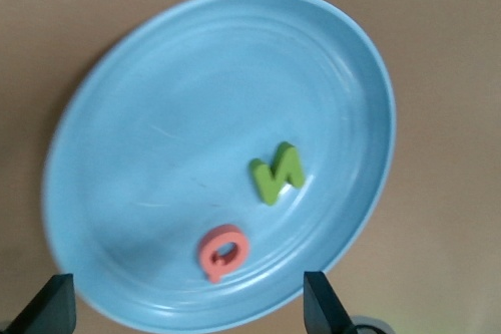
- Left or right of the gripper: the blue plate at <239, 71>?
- That's right.
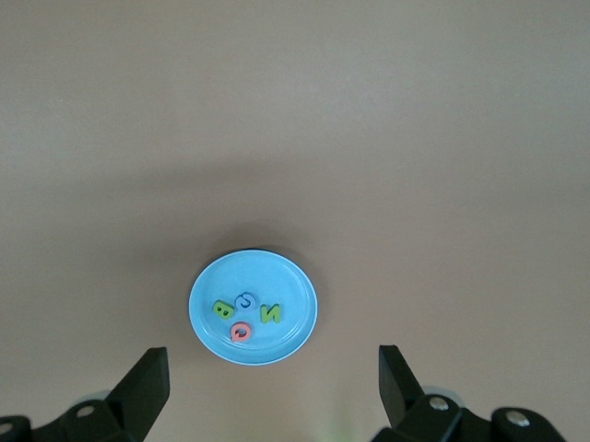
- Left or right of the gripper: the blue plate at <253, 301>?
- That's left.
